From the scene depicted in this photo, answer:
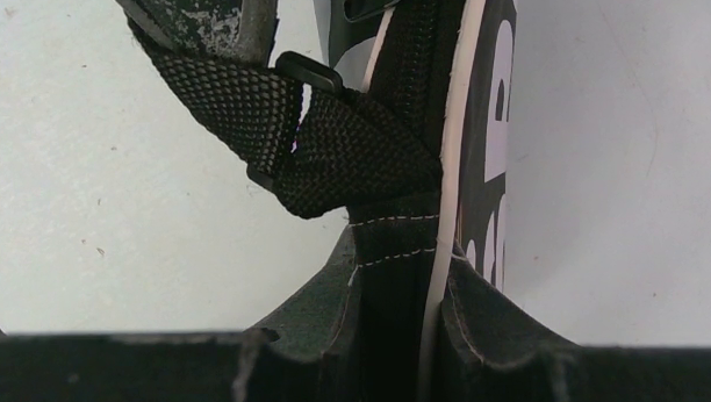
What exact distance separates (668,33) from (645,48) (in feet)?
0.08

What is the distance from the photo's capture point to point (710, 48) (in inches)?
13.65

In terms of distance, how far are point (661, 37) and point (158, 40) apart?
36.3 cm

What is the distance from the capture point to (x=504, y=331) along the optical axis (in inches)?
2.95

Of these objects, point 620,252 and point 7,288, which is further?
point 620,252

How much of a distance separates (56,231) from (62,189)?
21 millimetres

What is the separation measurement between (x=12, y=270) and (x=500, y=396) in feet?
0.91

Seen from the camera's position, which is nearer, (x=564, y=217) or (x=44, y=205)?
(x=44, y=205)

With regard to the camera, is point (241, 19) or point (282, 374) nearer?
point (282, 374)

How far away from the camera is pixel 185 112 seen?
0.27 m

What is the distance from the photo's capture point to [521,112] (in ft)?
1.03

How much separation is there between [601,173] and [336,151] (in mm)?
301

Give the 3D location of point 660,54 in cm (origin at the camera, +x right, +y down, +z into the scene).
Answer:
(22.1, -10.6, 33.6)

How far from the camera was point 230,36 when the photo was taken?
3.49 inches

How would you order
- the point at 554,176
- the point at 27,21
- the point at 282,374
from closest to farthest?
the point at 282,374
the point at 27,21
the point at 554,176

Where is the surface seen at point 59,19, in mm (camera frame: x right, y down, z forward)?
(-140, -87, 249)

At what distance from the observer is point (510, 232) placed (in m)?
0.33

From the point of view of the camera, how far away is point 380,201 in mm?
93

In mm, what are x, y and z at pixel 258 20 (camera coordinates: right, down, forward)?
(-16, -31, 86)

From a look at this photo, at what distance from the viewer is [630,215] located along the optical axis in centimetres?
34.7

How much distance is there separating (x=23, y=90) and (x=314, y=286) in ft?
0.73

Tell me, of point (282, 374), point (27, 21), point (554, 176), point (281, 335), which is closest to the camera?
point (282, 374)

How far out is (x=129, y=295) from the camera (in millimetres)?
272
